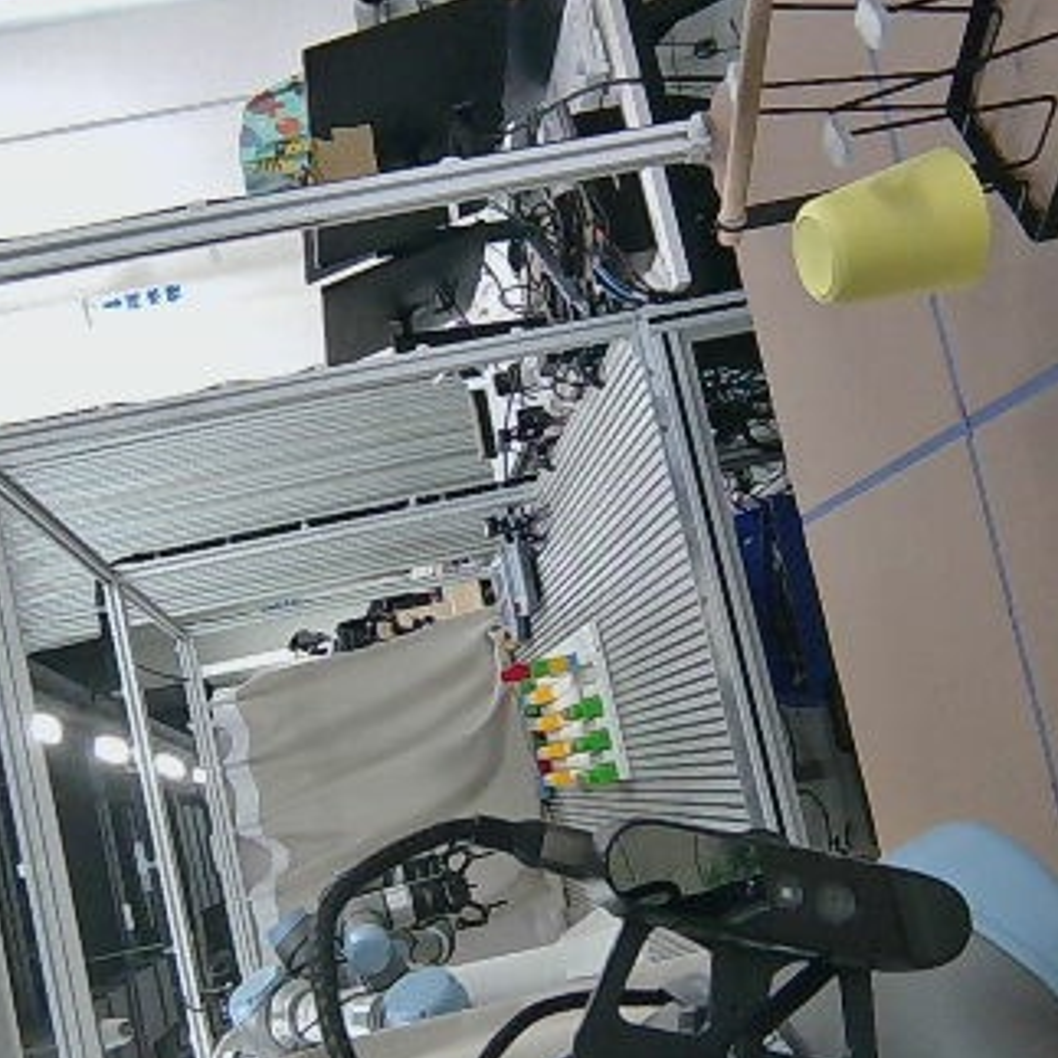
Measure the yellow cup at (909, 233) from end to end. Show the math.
Real span ≈ 10.2 cm
Endpoints: (800, 278), (985, 202)
Apparent span = √((985 − 800)² + (278 − 202)²) = 200 px
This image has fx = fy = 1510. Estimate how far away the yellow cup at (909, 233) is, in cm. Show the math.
Distance = focal length × real span ÷ apparent span = 1510 × 10.2 ÷ 200 = 77.0 cm
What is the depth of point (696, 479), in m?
2.129
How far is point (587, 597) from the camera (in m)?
2.880
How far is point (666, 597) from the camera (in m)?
2.278
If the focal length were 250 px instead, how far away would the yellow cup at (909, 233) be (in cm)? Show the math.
Distance = focal length × real span ÷ apparent span = 250 × 10.2 ÷ 200 = 12.8 cm
